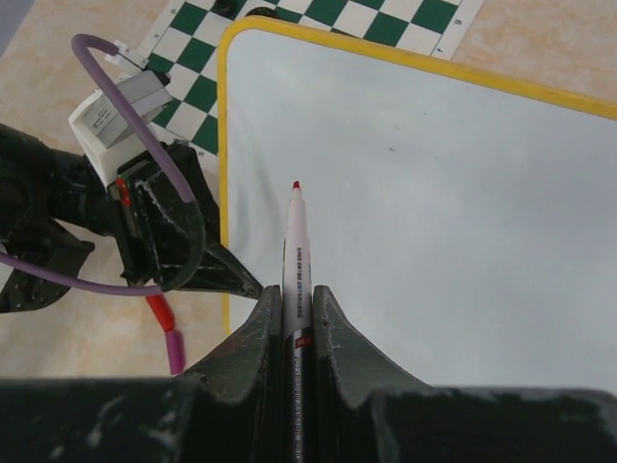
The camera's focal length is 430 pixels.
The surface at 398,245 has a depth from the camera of twenty-six centimetres.
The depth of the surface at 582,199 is twenty centimetres.
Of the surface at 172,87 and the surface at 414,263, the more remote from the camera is the surface at 172,87.
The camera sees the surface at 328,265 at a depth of twenty-nine centimetres.
